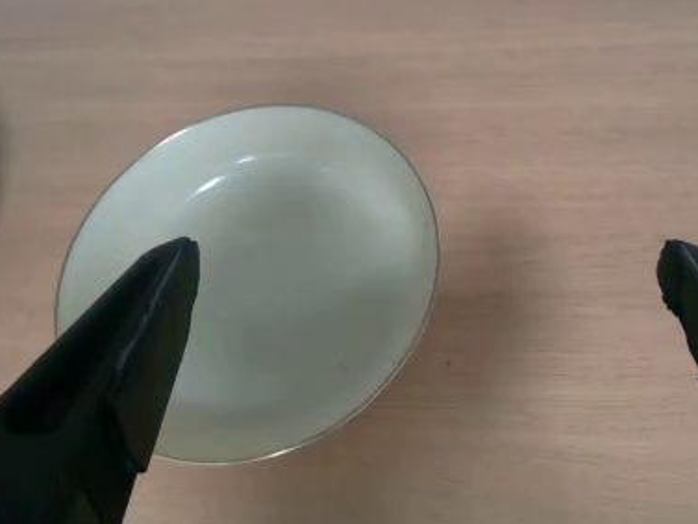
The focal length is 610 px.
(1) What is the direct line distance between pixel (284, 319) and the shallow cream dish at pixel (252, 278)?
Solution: 0.9 inches
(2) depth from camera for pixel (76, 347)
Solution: 3.6 inches
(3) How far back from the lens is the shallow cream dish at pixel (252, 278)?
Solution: 9.7 inches
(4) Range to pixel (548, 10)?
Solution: 11.8 inches
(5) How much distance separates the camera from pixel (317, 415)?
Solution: 8.2 inches
